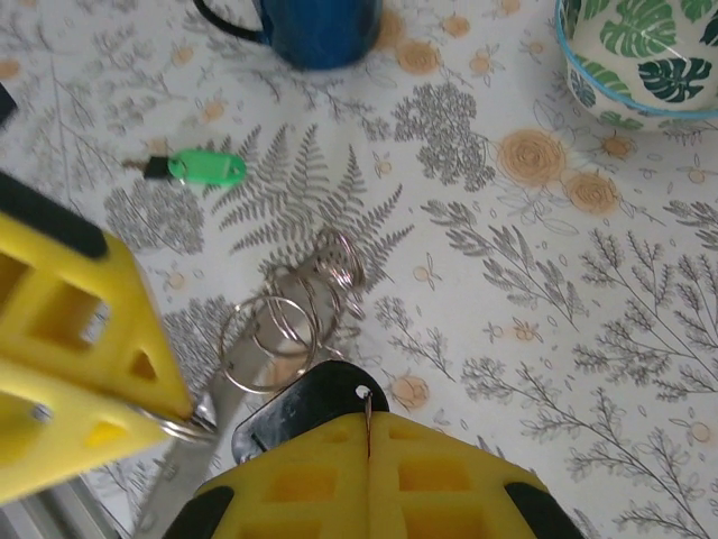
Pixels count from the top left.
Prompt: Looking at this photo, what's the depth of the green-headed key located at (202, 168) in centimetres? Just the number.
Response: 27.6

Prompt: Quick sanity check: the patterned bowl located at (645, 56) more than 17 centimeters out from the camera? Yes or no?
Response: yes

Prompt: Tell me how much more distant the table located at (628, 337) is than the spot at pixel (117, 420). [centimetres] Just the number.
Response: 15.6

